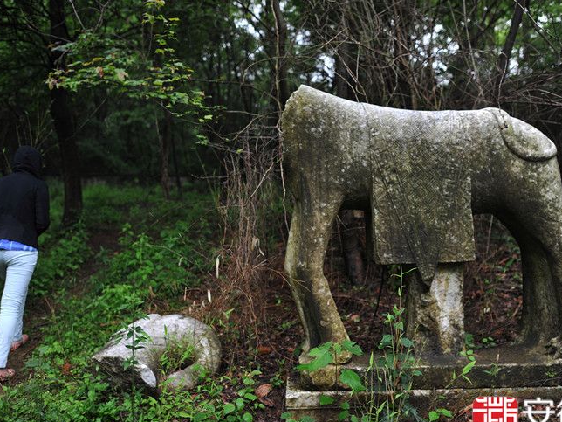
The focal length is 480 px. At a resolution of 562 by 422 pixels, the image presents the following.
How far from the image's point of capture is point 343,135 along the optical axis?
300 centimetres

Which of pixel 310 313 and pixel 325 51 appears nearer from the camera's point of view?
pixel 310 313

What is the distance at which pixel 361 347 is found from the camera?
3769 millimetres

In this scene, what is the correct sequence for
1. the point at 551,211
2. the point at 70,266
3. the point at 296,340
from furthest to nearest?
the point at 70,266
the point at 296,340
the point at 551,211

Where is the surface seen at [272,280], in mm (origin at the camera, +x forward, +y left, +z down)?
(4975, 86, 721)

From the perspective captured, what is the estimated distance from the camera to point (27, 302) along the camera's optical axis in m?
5.30

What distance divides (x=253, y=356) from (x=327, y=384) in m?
1.10

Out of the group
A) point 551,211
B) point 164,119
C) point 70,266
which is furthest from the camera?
point 164,119

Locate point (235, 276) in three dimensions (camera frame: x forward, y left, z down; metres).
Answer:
(4.01, 0.39, 0.55)

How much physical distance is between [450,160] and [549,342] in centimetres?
137

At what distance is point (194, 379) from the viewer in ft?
11.5

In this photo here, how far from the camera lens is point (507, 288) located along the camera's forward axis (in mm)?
4681

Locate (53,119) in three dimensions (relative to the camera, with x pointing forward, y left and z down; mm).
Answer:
(7210, 3421, -1378)

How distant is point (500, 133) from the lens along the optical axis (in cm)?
301

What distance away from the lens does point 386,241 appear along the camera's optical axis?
302 centimetres

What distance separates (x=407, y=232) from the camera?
9.96 feet

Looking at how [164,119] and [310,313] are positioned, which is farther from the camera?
[164,119]

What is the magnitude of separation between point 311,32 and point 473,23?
70.5 inches

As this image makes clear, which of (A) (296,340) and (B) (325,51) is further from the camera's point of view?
(B) (325,51)

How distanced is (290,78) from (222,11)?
2578mm

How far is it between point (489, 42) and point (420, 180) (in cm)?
450

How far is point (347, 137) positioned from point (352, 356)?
4.61ft

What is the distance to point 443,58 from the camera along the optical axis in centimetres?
484
